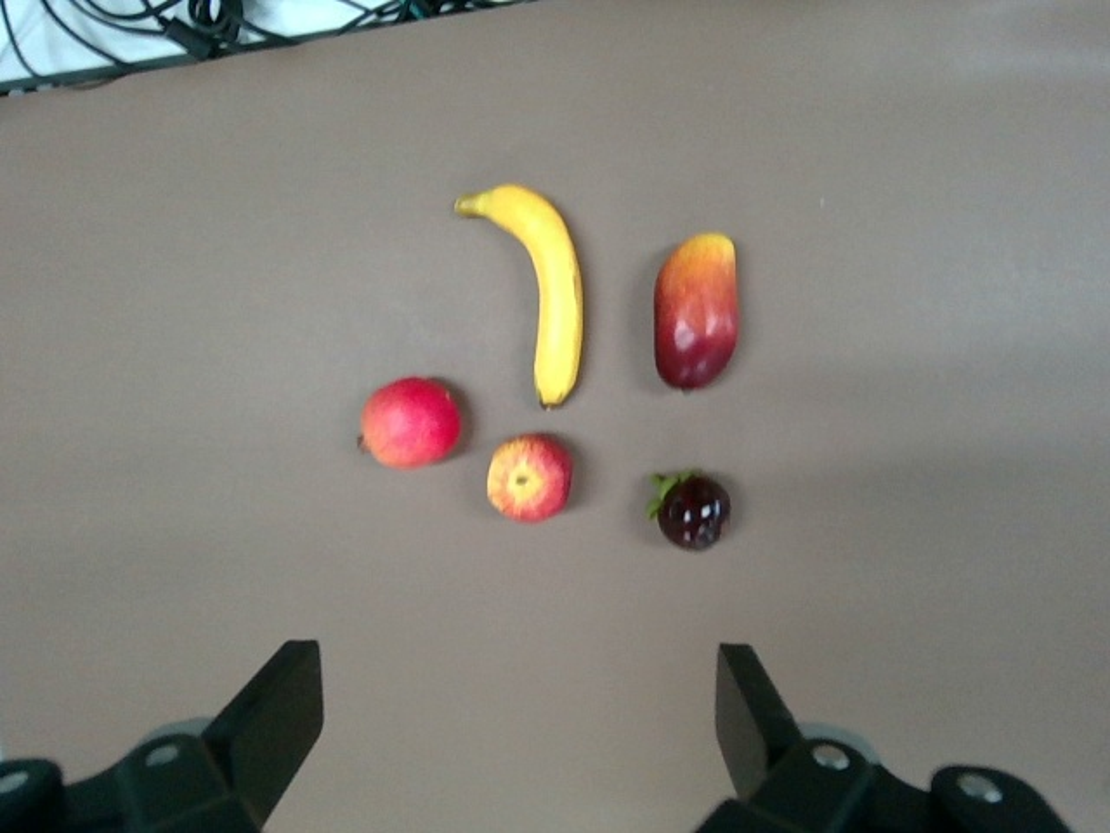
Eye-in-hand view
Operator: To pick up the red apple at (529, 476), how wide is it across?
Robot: 0.065 m
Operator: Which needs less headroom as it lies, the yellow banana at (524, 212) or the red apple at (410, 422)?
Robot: The yellow banana
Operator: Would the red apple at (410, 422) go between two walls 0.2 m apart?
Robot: Yes
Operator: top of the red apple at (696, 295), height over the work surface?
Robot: 0.058 m
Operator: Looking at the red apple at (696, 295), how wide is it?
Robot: 0.062 m
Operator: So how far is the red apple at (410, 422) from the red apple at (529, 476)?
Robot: 0.103 m
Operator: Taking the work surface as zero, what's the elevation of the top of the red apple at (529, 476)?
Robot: 0.063 m
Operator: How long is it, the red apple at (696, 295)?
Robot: 0.117 m
